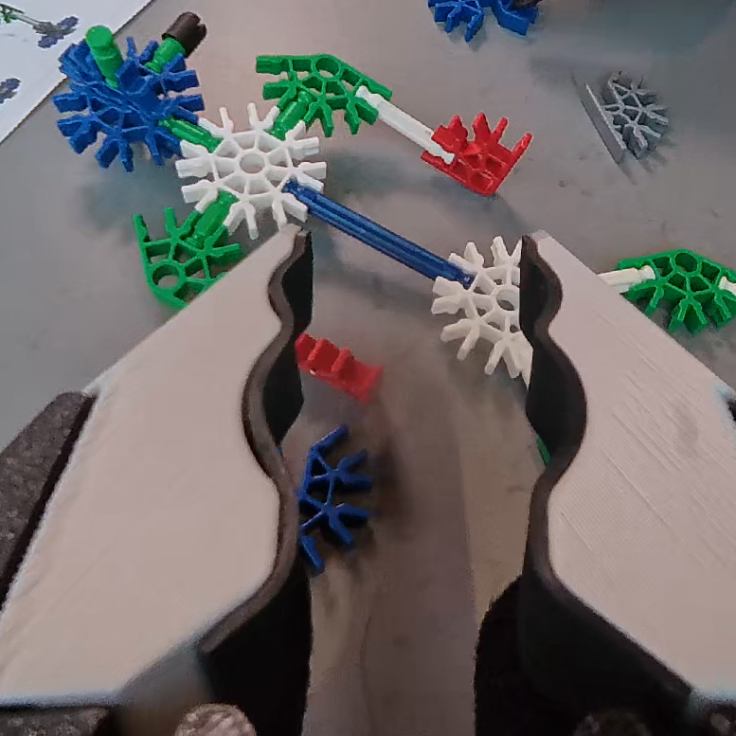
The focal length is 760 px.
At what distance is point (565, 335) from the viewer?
0.104m

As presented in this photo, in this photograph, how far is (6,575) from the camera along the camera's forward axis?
7.7 centimetres

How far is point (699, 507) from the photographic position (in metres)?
0.078

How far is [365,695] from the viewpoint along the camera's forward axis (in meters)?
0.160
